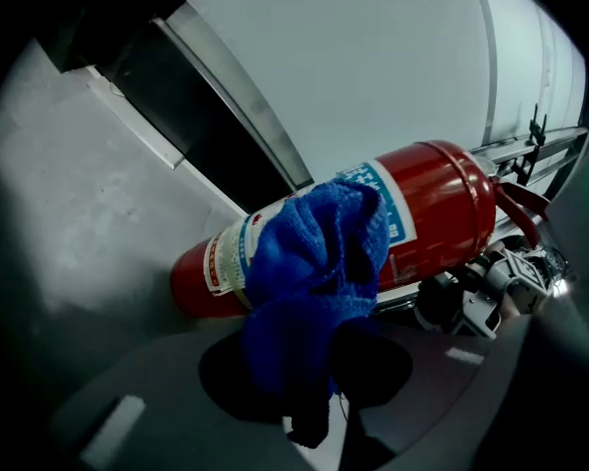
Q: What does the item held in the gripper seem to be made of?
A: Soft, fluffy fabric
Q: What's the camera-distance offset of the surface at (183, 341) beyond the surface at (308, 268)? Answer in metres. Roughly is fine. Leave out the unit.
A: 0.10
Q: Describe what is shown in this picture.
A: A gripper holds a bunched blue cloth against a red fire extinguisher lying on its side, with pale panels and a grey surface around it.
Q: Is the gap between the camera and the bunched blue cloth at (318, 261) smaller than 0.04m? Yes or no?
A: No
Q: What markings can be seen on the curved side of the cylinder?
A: It has printed labels, including a blue and white one with white characters.
